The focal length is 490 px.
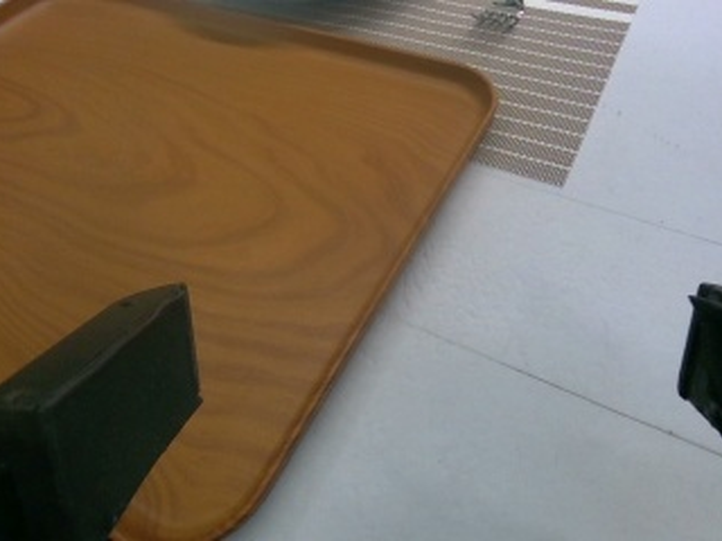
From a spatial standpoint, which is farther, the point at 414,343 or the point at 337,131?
the point at 337,131

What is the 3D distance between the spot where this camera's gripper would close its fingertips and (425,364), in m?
0.09

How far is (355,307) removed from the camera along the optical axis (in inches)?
8.04

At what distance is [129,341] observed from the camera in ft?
0.23

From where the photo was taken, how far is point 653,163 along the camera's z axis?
0.23 meters

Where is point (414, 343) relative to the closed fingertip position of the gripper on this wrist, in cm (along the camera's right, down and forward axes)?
(0.5, 2.3, 8.4)

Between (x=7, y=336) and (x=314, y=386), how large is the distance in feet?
0.46

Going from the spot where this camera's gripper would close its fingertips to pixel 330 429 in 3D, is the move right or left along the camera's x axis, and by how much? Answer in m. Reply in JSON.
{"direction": "left", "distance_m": 0.027}

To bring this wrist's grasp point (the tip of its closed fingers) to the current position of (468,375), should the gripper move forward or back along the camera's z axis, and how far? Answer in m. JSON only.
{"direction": "forward", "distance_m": 0.074}

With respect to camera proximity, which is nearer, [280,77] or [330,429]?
[330,429]

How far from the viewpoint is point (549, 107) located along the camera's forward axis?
26.3 cm

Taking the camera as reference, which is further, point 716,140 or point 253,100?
point 253,100

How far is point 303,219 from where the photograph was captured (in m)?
0.23

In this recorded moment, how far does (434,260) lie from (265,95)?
0.15 m

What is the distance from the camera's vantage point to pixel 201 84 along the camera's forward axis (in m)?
0.30

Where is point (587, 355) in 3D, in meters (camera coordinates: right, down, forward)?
(0.088, 0.033, 0.185)

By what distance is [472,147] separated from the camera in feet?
0.77

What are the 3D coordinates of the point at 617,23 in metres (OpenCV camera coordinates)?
(0.162, -0.156, 0.297)

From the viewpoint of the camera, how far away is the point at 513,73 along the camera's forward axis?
28.2cm

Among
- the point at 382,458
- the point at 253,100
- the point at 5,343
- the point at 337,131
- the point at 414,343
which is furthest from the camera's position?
the point at 253,100

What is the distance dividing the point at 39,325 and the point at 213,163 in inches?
4.35

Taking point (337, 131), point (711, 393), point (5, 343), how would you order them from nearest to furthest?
1. point (711, 393)
2. point (5, 343)
3. point (337, 131)

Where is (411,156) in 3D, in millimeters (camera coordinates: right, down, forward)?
(26, -58, 248)

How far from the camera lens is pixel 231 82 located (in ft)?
0.99

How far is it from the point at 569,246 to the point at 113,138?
0.829 feet

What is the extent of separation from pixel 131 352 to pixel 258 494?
4.33 inches

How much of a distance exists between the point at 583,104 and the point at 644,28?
0.09 metres
